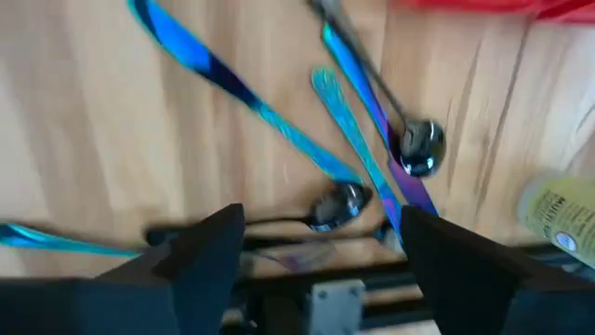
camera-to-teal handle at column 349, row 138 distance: 25.7 centimetres
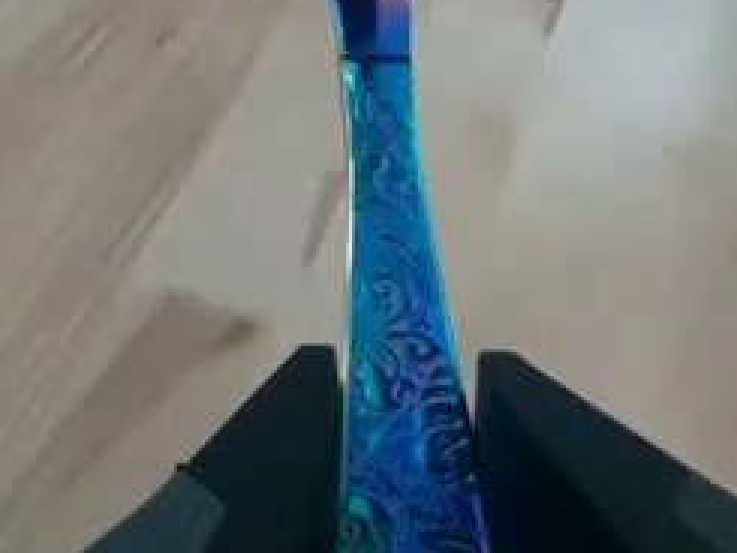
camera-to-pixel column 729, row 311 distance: 29.0 centimetres
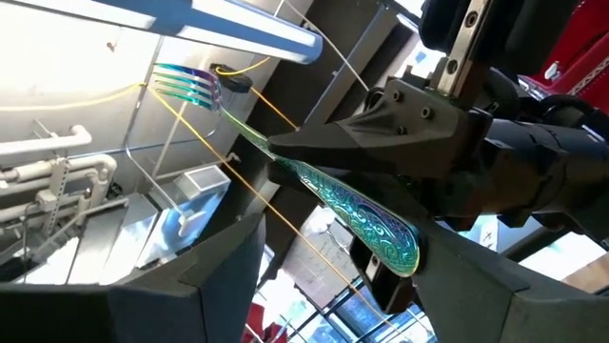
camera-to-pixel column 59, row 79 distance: 177.5 centimetres
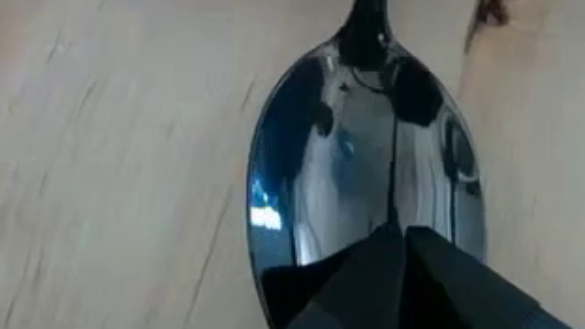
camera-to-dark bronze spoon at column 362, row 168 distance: 11.0 centimetres
